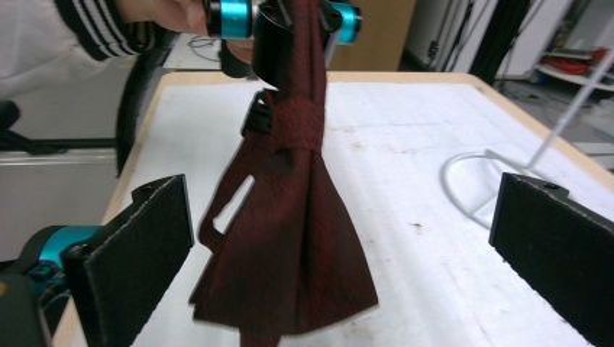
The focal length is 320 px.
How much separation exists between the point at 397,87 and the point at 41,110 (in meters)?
1.909

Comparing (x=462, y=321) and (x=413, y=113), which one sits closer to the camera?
(x=462, y=321)

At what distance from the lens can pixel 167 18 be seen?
0.215 m

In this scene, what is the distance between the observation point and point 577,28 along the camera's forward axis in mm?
2501

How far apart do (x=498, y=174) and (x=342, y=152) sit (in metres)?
0.180

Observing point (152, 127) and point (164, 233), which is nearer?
point (164, 233)

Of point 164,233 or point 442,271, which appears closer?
point 164,233

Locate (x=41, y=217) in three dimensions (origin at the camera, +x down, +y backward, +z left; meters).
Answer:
(0.155, -1.084, 0.922)

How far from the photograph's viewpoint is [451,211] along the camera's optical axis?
0.303m

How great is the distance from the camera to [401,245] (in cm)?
26.7

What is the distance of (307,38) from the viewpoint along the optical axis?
106 mm

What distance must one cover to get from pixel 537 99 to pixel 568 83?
0.579 metres

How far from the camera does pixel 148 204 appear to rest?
71 mm

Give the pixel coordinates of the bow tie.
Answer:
[290, 239]

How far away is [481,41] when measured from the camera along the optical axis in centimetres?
129.9

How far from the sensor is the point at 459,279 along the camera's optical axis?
0.802 feet

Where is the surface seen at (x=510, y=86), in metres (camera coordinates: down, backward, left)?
(-0.704, -2.525, -1.644)

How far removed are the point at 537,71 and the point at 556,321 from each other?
300.0cm
